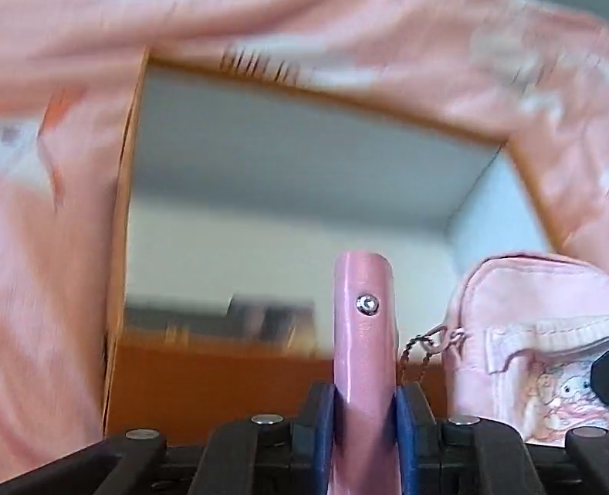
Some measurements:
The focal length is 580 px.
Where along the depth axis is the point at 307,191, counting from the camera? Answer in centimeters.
Somewhere near 46.2cm.
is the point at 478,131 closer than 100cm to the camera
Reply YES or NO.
YES.
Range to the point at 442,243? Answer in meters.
Approximately 0.507m.
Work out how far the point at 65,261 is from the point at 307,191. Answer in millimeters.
The distance is about 204mm.
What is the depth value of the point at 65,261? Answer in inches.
Around 13.2in.
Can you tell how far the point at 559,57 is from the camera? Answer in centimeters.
That's 100.8cm.
